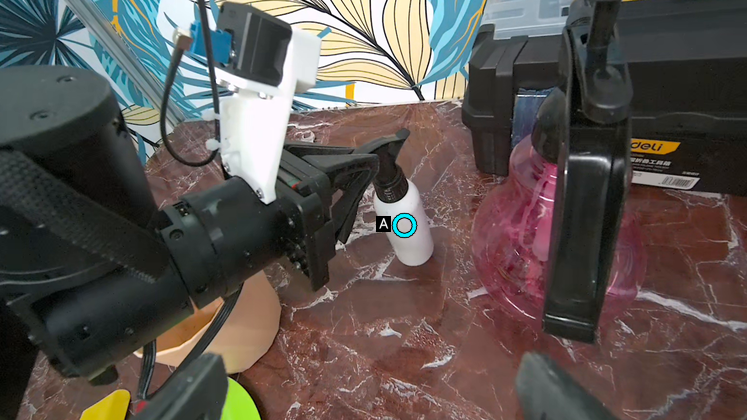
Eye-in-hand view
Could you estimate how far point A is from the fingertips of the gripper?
about 9.6 in

